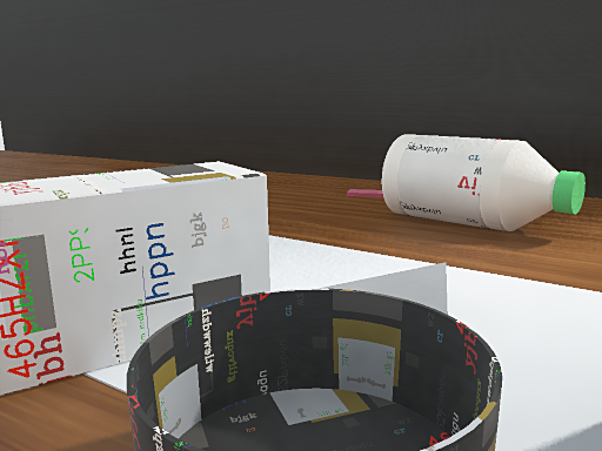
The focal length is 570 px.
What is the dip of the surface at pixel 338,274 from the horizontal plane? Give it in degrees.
0

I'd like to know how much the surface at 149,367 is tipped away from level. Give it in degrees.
89

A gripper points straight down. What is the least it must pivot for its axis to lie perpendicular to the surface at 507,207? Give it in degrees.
75

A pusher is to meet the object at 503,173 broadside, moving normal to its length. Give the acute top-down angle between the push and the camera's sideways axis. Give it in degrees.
48

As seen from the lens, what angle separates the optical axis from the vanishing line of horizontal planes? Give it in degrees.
14

